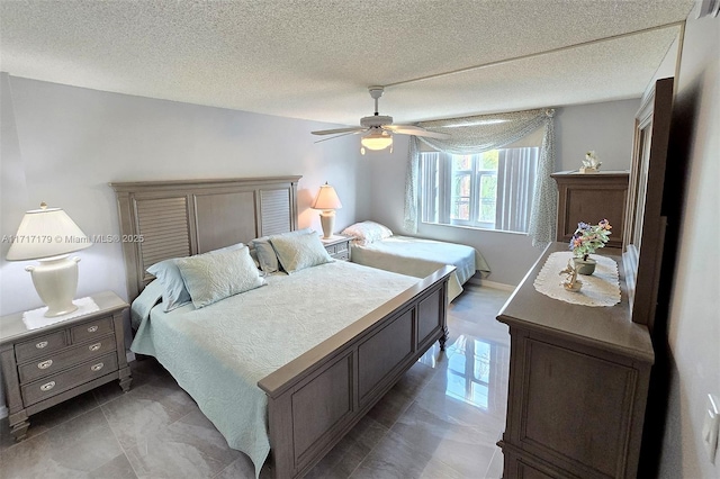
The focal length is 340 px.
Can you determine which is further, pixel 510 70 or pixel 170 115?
pixel 170 115

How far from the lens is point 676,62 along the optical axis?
167cm

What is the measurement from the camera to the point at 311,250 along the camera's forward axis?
12.0ft

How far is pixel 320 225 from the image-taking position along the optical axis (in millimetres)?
4809

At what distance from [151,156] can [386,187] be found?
3.46 m

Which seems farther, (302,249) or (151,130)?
(302,249)

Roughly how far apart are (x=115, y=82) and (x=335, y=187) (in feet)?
9.72

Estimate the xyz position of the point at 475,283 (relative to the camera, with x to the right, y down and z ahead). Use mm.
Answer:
(1639, 632, 4863)

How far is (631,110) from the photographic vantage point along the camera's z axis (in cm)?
352

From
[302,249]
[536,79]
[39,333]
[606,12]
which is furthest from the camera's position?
[302,249]

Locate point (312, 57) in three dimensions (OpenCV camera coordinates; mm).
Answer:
(-273, -1037, 1952)

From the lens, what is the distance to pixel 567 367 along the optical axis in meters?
1.33

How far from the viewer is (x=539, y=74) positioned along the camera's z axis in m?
2.47

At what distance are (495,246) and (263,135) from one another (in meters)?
3.32

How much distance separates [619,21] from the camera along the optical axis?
1.58m

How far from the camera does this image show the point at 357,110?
12.4 feet

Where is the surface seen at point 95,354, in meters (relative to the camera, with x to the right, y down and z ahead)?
(-1.87, 0.81, 2.42)

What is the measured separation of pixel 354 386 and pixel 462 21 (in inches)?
79.3

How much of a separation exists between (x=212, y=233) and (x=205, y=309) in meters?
1.09

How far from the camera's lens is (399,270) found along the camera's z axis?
4.32m

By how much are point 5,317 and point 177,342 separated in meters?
1.18

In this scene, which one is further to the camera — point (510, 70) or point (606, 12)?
point (510, 70)

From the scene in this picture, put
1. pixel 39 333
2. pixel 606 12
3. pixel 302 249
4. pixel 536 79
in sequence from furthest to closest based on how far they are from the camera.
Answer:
1. pixel 302 249
2. pixel 536 79
3. pixel 39 333
4. pixel 606 12
